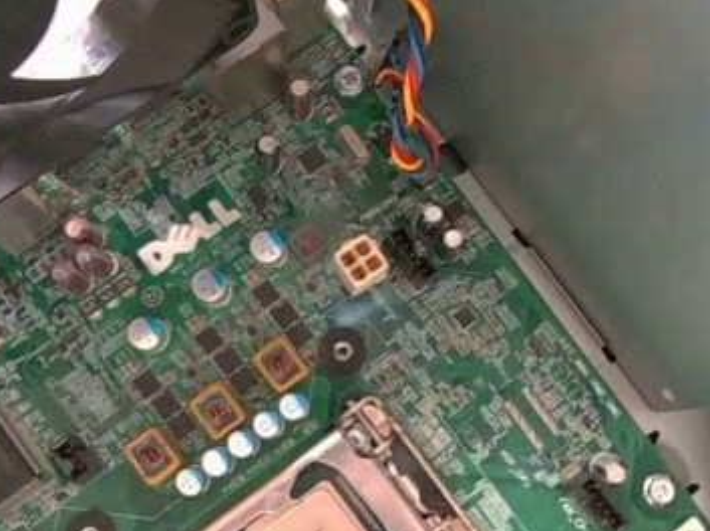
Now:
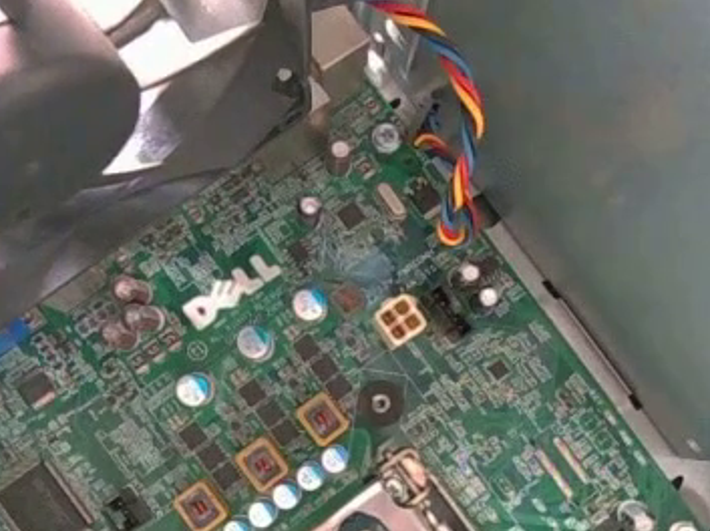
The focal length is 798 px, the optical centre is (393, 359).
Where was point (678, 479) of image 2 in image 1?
[654, 434]
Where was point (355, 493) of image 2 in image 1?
[314, 443]
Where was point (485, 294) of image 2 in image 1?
[449, 235]
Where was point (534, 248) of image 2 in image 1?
[501, 194]
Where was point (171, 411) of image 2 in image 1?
[125, 358]
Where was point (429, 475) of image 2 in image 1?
[392, 425]
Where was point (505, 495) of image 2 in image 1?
[472, 447]
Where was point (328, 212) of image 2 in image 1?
[289, 155]
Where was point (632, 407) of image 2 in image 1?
[605, 359]
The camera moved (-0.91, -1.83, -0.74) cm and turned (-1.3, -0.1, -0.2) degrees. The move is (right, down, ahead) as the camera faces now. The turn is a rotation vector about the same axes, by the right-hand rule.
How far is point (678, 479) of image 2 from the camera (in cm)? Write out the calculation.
In image 1: (654, 434)
Lens distortion: small
Corrected for the turn = (654, 434) rotated by (1.3, 0.1, 0.2) degrees = (655, 417)
Shift in y = 417 − 479 = -62 px
Pixels from centre = 417 − 359 = 58 px
Depth = (focal length × move down − pixels from centre × move ahead) ÷ shift = (798 × (-1.83) − 58 × (-0.74)) ÷ (-62) = (-1460.34 − (-42.92)) ÷ (-62) = -1417.42 ÷ (-62) = 22.9 cm
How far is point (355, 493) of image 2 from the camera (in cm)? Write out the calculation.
In image 1: (314, 443)
Lens distortion: small
Corrected for the turn = (314, 443) rotated by (1.3, 0.1, 0.2) degrees = (315, 424)
Shift in y = 424 − 493 = -69 px
Pixels from centre = 424 − 359 = 65 px
Depth = (focal length × move down − pixels from centre × move ahead) ÷ shift = (798 × (-1.83) − 65 × (-0.74)) ÷ (-69) = (-1460.34 − (-48.1)) ÷ (-69) = -1412.24 ÷ (-69) = 20.5 cm
